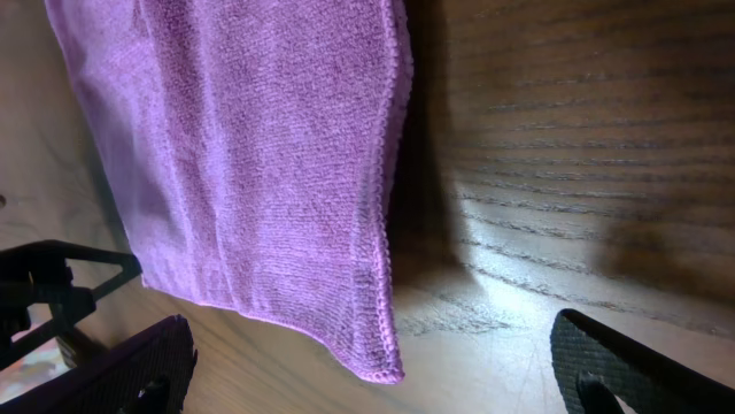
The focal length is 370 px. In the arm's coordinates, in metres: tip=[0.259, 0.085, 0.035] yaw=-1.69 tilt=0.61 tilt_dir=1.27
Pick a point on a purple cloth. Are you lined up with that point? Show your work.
Purple cloth: pixel (244, 93)
Where the gripper would land if it went straight down: (443, 267)
Gap right in the picture: about -0.097 m
Gap up in the picture: about 0.058 m
Picture right, in the arm's axes = (cos(yaw), sin(yaw)) = (cos(-1.69), sin(-1.69)) = (-0.119, -0.993)
Picture up, in the arm's axes = (-sin(yaw), cos(yaw)) = (0.993, -0.119)
Move = gap right * picture right + gap up * picture up = -0.097 * (-0.119, -0.993) + 0.058 * (0.993, -0.119) = (0.069, 0.089) m
New position = tip + move = (0.259, 0.085) + (0.069, 0.089) = (0.328, 0.174) m
Distance to move = sqrt(0.069^2 + 0.089^2) = 0.113 m
Lined up (within 0.02 m)? 0.113 >= 0.02, so no
